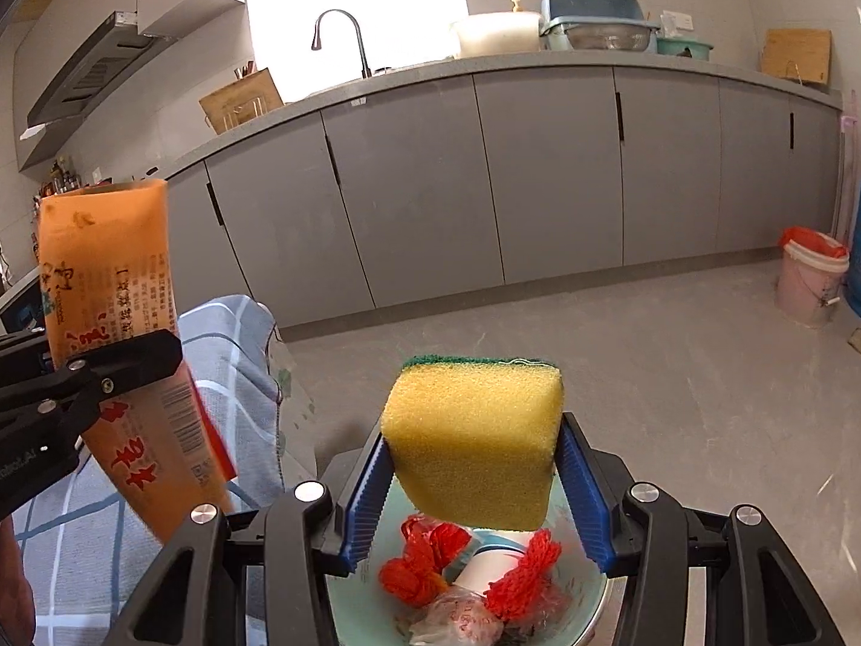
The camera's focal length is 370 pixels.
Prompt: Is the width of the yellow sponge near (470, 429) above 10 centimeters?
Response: no

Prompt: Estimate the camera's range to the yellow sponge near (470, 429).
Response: approximately 9.5 centimeters

